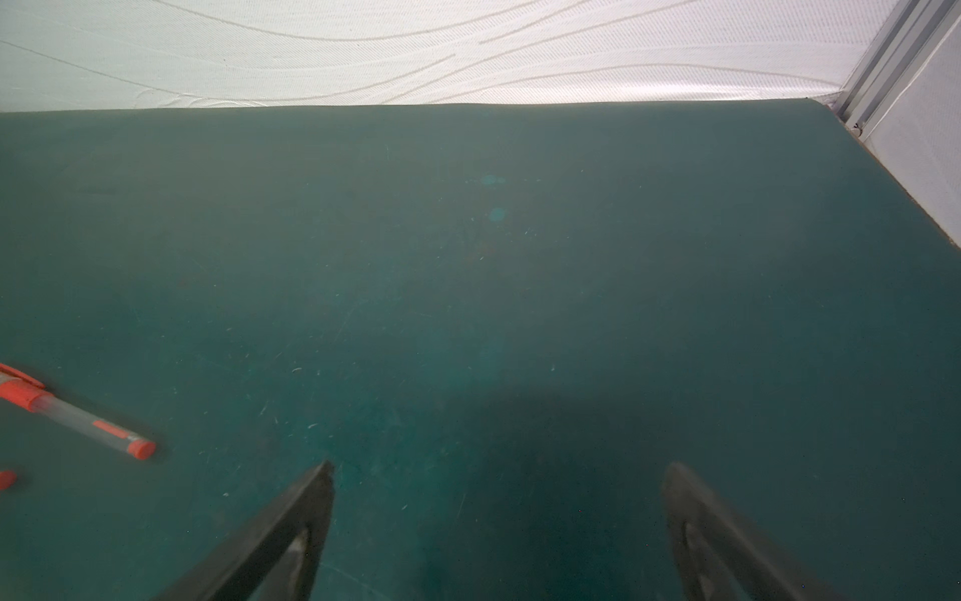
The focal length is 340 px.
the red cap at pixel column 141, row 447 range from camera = 18 cm
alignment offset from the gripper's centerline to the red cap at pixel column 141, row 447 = left: 19 cm and down: 6 cm
